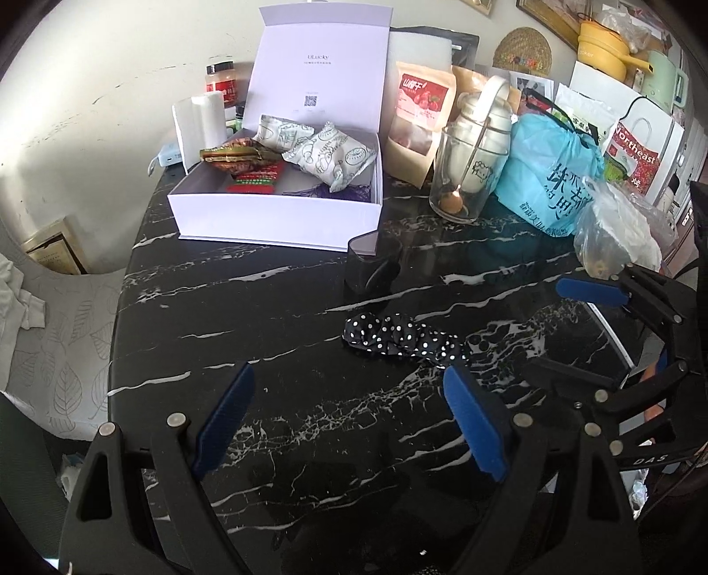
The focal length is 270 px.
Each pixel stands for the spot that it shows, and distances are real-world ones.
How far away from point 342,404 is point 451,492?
0.345ft

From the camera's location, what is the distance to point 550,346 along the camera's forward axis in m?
0.22

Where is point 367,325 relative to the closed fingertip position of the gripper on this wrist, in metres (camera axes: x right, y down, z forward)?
(0.013, -0.006, 0.069)

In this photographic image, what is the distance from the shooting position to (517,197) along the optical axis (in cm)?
36.2

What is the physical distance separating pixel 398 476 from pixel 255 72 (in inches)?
22.49

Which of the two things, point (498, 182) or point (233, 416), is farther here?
point (498, 182)

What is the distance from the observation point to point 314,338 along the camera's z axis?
214 millimetres

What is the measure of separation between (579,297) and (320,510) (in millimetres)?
228

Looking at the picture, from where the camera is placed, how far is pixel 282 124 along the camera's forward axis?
30.7cm

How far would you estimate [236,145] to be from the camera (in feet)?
0.95

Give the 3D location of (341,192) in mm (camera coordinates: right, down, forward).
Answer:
(-12, -123, 343)

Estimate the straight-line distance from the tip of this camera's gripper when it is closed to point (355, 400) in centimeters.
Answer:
7.1

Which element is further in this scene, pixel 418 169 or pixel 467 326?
pixel 418 169

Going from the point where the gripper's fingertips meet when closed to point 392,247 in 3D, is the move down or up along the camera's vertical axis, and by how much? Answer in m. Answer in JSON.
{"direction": "up", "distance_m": 0.066}

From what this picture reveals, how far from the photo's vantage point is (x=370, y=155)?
1.104 ft

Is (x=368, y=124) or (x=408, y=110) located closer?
(x=408, y=110)

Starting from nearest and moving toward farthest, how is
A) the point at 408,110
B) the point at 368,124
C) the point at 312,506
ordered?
1. the point at 312,506
2. the point at 408,110
3. the point at 368,124

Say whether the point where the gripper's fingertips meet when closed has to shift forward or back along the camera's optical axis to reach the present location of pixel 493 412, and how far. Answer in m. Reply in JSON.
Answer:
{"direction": "back", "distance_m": 0.055}

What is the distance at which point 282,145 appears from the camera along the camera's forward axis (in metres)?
0.33

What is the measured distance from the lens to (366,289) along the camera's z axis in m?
0.23

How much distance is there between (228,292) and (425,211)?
263 millimetres

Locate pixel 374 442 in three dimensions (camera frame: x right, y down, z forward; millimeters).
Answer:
(16, 107, 163)

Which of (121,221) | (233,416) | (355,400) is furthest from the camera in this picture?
(121,221)

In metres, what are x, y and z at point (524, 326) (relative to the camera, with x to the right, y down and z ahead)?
(0.179, 0.042, 0.237)

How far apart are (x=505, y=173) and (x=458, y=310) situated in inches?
11.48

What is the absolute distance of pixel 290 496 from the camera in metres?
0.13

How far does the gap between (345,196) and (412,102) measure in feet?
0.57
